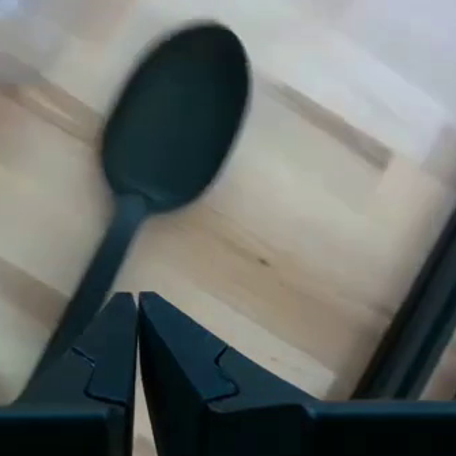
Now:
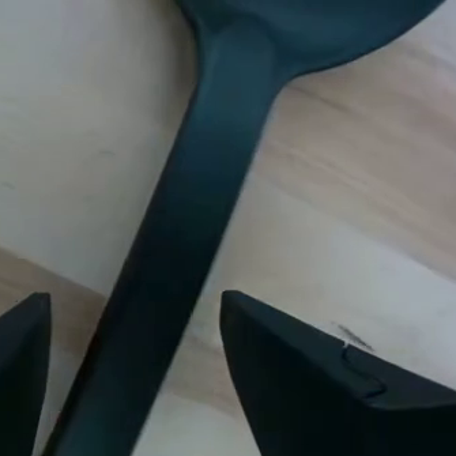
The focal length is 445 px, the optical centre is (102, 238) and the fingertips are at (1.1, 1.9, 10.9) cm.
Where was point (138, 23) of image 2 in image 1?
[96, 191]
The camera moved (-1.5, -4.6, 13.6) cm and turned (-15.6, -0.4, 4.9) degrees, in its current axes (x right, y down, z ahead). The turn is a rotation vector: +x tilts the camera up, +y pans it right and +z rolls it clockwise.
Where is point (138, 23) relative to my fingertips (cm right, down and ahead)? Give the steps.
Same point in image 1: (96, 191)
Lens distortion: small
With the camera's turn undone = (96, 191) rotated by (15.6, 0.4, -4.9) degrees = (89, 62)
Disparity in x = 89 − 138 = -49 px
Pixels from centre = 89 − 102 = -13 px
Depth = (focal length × move right − pixels from centre × move ahead) / disparity = (445 × (-1.5) − (-13) × 13.6) / (-49) = (-667.5 − (-176.8)) / (-49) = -490.7 / (-49) = 10.0 cm
Right of the camera = (x − centre x) × depth / focal length = (138 − 102) × 10.0 / 445 = 0.8 cm
Down from the camera = (y − centre y) × depth / focal length = (23 − 238) × 10.0 / 445 = -4.8 cm
Offset = (right, down, depth) − fingertips = (0.8, -4.8, 10.0) − (1.1, 1.9, 10.9) = (-0.3, -6.7, -0.9) cm
Between the fingers? no
